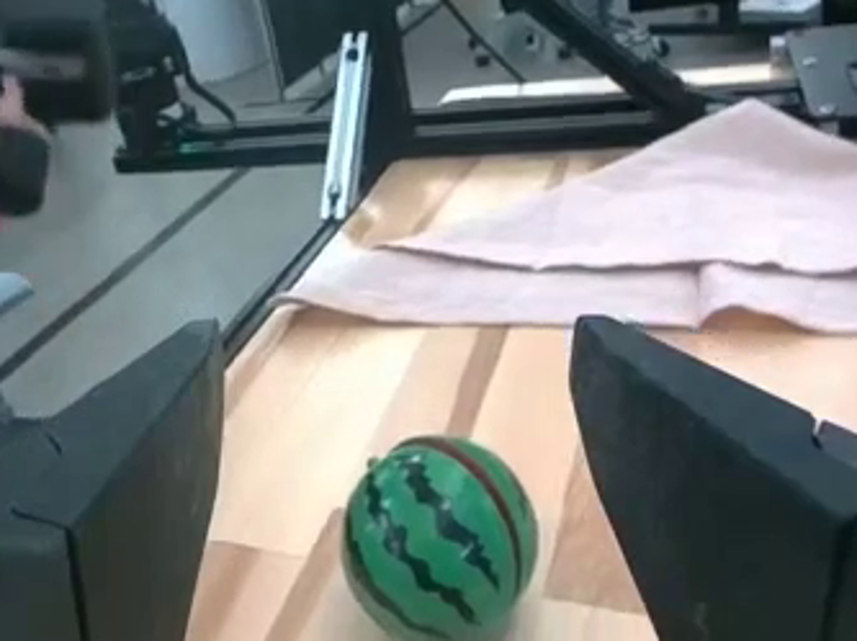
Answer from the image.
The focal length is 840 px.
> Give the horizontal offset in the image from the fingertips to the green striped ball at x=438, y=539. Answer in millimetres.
25 right
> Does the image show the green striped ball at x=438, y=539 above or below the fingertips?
below
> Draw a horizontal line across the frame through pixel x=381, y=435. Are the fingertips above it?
yes
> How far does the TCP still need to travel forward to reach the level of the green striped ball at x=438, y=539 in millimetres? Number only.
98
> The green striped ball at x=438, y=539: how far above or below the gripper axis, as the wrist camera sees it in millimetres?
122 down
